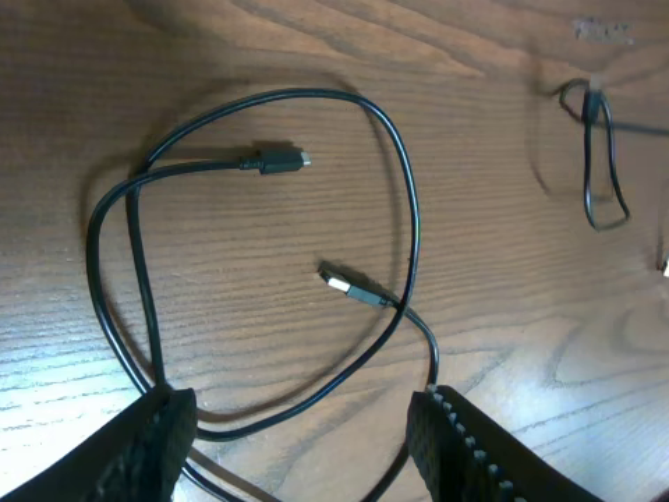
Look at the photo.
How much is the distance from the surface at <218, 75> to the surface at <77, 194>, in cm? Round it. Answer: 8
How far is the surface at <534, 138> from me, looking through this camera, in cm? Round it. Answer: 32
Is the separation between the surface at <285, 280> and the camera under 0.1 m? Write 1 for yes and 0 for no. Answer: 0
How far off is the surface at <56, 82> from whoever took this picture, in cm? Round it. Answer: 16
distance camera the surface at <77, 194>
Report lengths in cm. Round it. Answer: 17
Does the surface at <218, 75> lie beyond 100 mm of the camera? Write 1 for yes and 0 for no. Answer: 1
